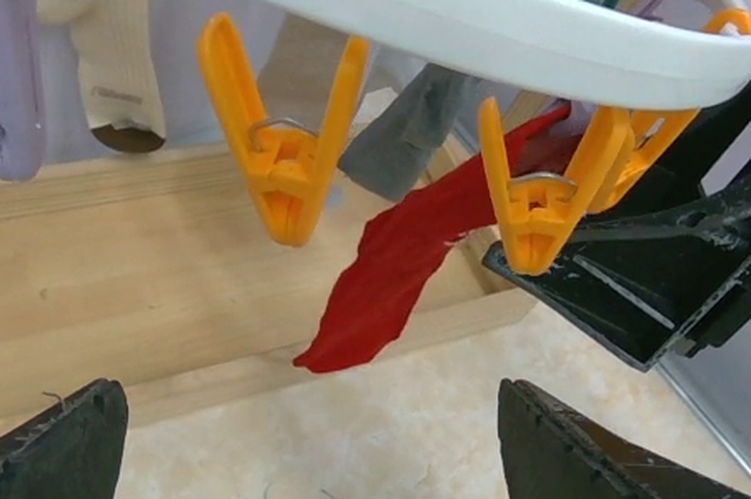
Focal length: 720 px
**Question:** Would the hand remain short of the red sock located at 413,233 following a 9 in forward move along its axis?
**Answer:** Nope.

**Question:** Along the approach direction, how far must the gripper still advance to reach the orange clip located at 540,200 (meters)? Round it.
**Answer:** Approximately 0.07 m.

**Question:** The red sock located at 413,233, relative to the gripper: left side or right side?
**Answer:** Right.

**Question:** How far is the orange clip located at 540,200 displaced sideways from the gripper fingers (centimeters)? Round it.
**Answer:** 6 cm right.

